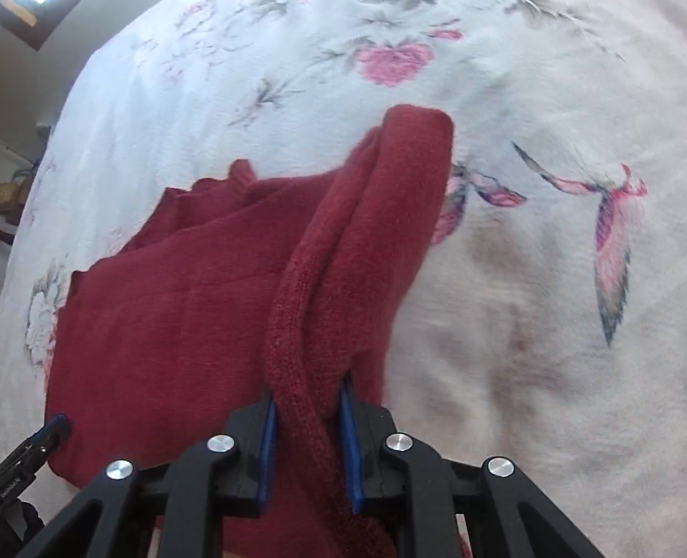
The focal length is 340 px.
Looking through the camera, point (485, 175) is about 8 inches away.
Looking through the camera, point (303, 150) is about 12 inches away.
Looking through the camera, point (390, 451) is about 3 inches away.
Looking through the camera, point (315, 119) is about 12 inches away.
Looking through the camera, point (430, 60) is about 11 inches away.
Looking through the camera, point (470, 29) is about 10 inches away.
